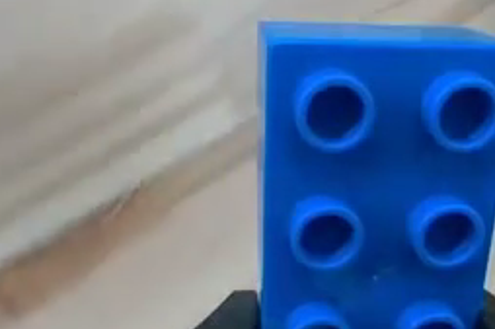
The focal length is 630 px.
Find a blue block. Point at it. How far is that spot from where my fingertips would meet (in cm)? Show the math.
Where the fingertips would meet: pixel (358, 324), depth ≈ 11.0 cm
Blue block: pixel (384, 263), depth ≈ 9.3 cm
Forward = object depth - fingertip depth = 9.3 - 11.0 = -1.7 cm
Right of the fingertips ≈ 0.2 cm
Down from the fingertips ≈ -1.2 cm
Distance = √(forward² + right² + down²) = √((-1.7)² + 0.2² + (-1.2)²) = 2.1 cm
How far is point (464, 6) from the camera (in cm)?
21.4
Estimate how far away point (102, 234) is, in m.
0.176
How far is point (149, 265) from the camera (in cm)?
18.2
